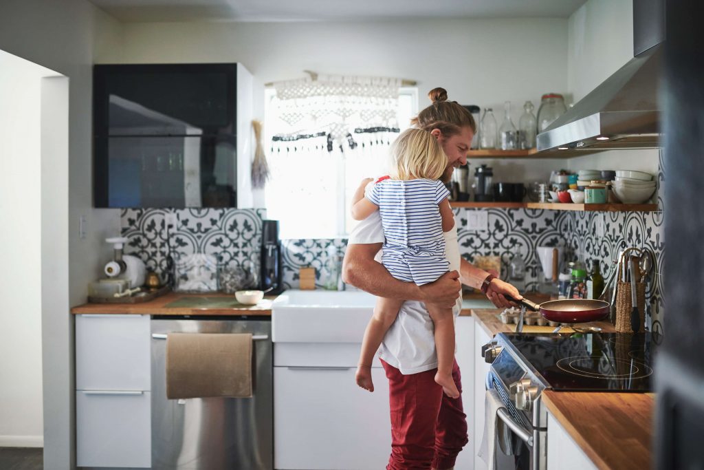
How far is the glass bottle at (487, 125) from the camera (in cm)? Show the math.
Edge pixels: (488, 107), (488, 149)
True size ≈ 23.4 cm
Apparent size = 149 − 107 = 42 px
Focal length ≈ 590 px
Distance from the camera = focal length × true size / apparent size = 590 × 23.4 / 42 = 328.7 cm
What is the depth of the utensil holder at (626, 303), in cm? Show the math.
Edge pixels: (628, 281), (627, 333)
True size ≈ 20.0 cm
Apparent size = √((628 − 627)² + (333 − 281)²) = 52 px
Distance from the camera = focal length × true size / apparent size = 590 × 20.0 / 52 = 226.9 cm
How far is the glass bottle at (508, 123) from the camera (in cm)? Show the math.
Edge pixels: (507, 101), (509, 150)
True size ≈ 26.7 cm
Apparent size = √((509 − 507)² + (150 − 101)²) = 49 px
Distance from the camera = focal length × true size / apparent size = 590 × 26.7 / 49 = 321.5 cm
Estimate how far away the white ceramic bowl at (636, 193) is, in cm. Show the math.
Edge pixels: (613, 191), (655, 189)
True size ≈ 16.6 cm
Apparent size = √((655 − 613)² + (191 − 189)²) = 42 px
Distance from the camera = focal length × true size / apparent size = 590 × 16.6 / 42 = 233.2 cm
